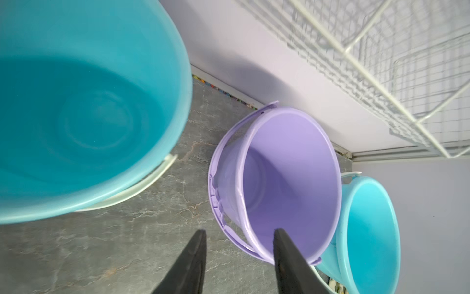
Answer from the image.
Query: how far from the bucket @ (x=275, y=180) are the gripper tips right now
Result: 279 millimeters.
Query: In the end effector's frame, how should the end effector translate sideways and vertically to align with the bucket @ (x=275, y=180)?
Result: Right 84 millimeters, then down 139 millimeters.
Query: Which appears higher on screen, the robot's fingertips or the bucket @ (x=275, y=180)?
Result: The bucket @ (x=275, y=180).
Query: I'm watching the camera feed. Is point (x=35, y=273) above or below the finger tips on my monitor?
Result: Below.
